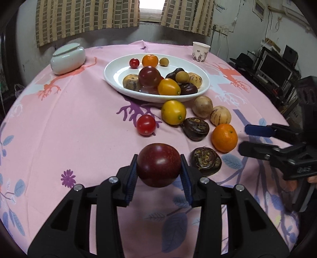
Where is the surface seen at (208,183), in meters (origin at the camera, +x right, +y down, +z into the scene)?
(0.035, 0.040, 0.072)

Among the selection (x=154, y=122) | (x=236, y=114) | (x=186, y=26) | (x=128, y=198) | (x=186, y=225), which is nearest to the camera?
(x=128, y=198)

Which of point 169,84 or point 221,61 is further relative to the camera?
point 221,61

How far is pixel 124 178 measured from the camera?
82 mm

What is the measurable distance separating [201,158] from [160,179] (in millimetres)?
72

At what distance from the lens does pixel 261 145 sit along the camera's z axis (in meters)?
0.098

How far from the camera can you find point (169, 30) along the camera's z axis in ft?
2.695

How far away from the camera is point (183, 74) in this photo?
0.722 ft

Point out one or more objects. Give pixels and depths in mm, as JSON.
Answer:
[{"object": "cherry tomato", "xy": [146, 125], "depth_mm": 164}, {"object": "white lidded jar", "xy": [67, 58], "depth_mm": 258}, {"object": "dark red plum", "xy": [158, 165], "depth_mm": 89}, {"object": "paper cup", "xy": [200, 51], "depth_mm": 382}, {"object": "white oval plate", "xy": [116, 68], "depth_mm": 280}, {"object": "yellow tomato", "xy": [174, 115], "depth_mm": 172}]

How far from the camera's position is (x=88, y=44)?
72.1 centimetres

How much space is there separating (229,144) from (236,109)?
0.152 m

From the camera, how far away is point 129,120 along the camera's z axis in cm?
19.2

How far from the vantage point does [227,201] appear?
62 millimetres

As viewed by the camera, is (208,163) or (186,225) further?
(208,163)

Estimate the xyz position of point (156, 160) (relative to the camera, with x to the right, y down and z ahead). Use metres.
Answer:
(-0.001, 0.026, 0.091)

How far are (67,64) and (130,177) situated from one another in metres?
0.399

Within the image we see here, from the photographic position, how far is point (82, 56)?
1.007 ft

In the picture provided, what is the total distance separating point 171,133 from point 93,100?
0.163m
